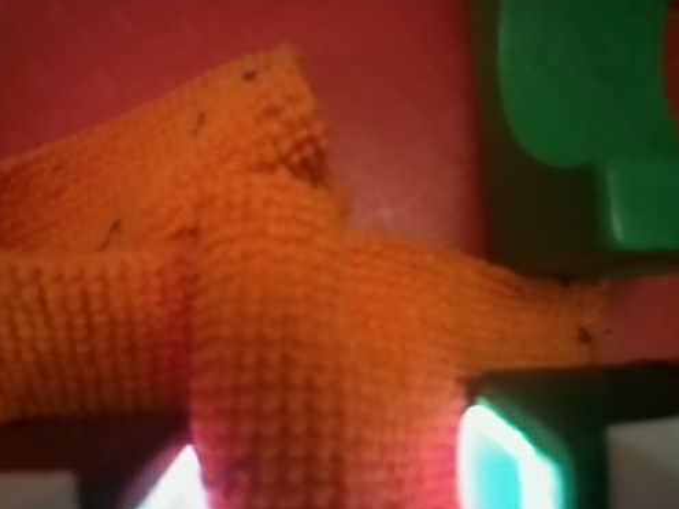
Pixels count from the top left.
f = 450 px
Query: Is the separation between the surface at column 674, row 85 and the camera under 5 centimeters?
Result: nope
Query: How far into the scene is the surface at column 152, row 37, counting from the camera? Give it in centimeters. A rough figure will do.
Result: about 7 centimeters
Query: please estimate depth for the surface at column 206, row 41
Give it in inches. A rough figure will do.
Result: about 3 inches
